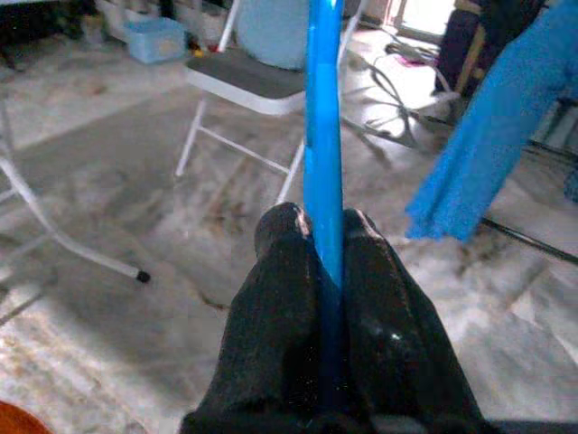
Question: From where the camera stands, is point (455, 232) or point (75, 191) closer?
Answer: point (455, 232)

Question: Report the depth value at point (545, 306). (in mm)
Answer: 1022 millimetres

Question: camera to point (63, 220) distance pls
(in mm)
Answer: 1039 millimetres

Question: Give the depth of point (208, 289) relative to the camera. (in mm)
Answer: 926 millimetres

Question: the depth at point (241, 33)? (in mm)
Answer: 1050 millimetres

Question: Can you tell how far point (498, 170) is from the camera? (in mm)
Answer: 752 millimetres

